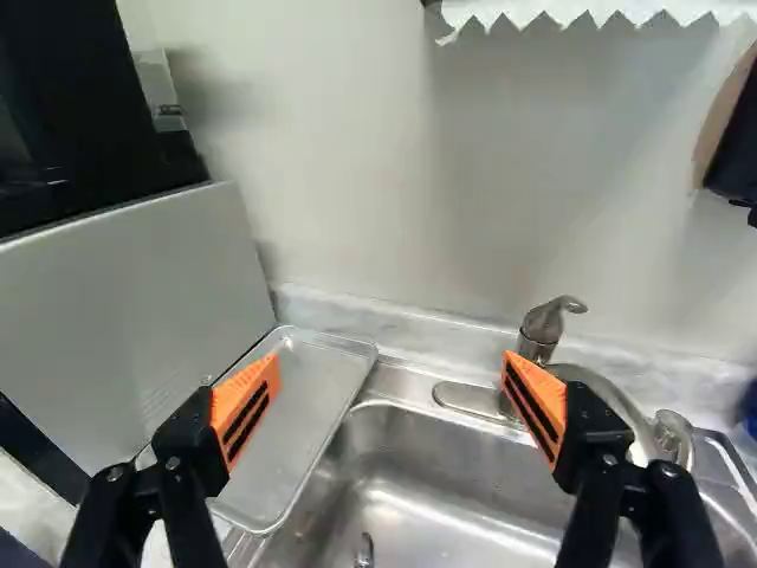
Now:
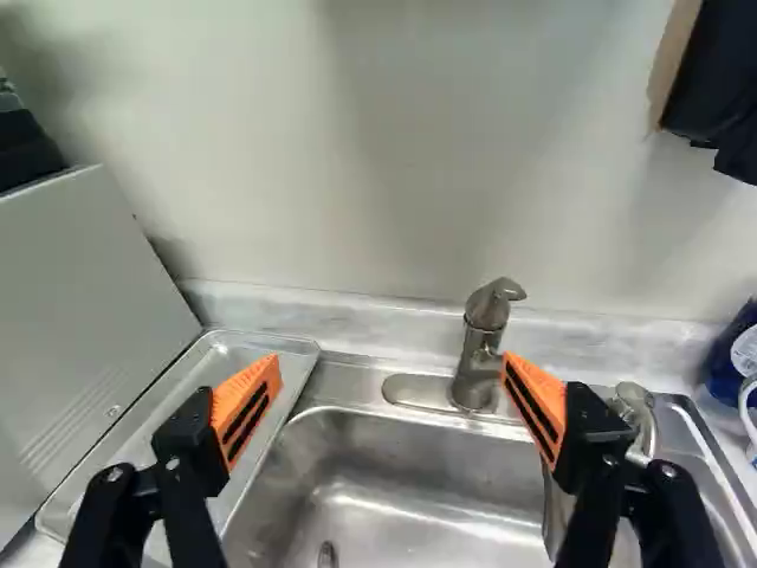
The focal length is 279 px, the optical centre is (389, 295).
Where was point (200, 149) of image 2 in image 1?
[311, 176]
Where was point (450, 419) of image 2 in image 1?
[496, 425]
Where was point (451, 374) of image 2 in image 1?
[496, 387]
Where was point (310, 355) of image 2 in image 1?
[368, 356]
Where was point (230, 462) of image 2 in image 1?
on the gripper
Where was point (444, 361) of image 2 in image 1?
[490, 375]
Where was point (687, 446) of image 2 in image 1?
[722, 476]
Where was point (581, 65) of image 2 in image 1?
[636, 137]
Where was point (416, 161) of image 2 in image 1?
[489, 199]
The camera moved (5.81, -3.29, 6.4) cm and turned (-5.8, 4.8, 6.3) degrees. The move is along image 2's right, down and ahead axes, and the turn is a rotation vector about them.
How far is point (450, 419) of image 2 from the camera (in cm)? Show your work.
In image 1: (496, 425)
Lens distortion: small
Without the rotation = (496, 425) rotated by (5.8, -4.8, -6.3) degrees = (478, 379)
Parallax in y = 379 - 419 = -40 px
Pixels from centre = 379 - 295 = 84 px
Depth = (focal length × move down - pixels from centre × move ahead) / parallax = (279 × (-3.29) - 84 × 6.4) / (-40) = (-917.91 - 537.6) / (-40) = -1455.51 / (-40) = 36.4 cm
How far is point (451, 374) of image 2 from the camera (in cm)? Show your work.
In image 1: (496, 387)
Lens distortion: small
Without the rotation = (496, 387) rotated by (5.8, -4.8, -6.3) degrees = (475, 344)
Parallax in y = 344 - 374 = -30 px
Pixels from centre = 344 - 295 = 49 px
Depth = (focal length × move down - pixels from centre × move ahead) / parallax = (279 × (-3.29) - 49 × 6.4) / (-30) = (-917.91 - 313.6) / (-30) = -1231.51 / (-30) = 41.1 cm
